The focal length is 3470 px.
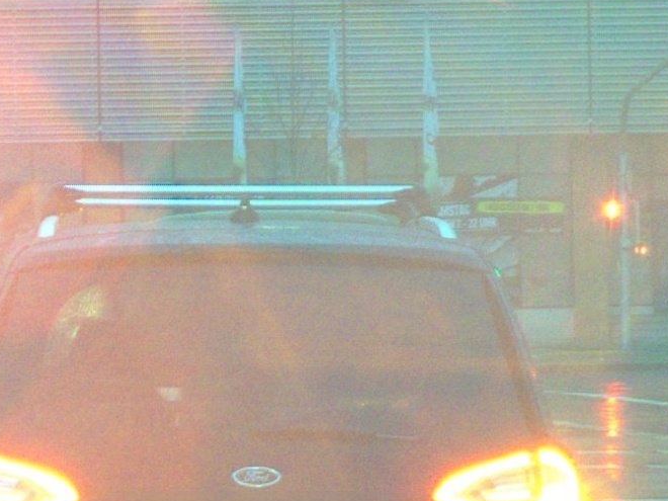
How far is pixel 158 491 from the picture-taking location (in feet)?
27.0

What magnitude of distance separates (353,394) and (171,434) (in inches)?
17.8

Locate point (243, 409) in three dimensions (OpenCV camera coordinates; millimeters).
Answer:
(-216, 376, 8255)

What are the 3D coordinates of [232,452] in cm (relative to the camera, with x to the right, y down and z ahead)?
(-24, 48, 826)

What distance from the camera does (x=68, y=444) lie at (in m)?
8.24

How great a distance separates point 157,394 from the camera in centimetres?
829

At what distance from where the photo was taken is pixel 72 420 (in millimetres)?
8248

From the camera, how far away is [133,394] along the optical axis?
8.27m

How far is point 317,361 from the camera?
8262 mm

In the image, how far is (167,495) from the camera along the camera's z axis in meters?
8.24

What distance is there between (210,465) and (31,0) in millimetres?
68326

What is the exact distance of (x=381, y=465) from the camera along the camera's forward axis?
8277 millimetres

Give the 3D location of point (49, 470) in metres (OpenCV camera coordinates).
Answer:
(-0.68, 0.52, 8.29)

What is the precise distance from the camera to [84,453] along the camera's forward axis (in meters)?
8.23

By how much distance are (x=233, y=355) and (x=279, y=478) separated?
0.31m
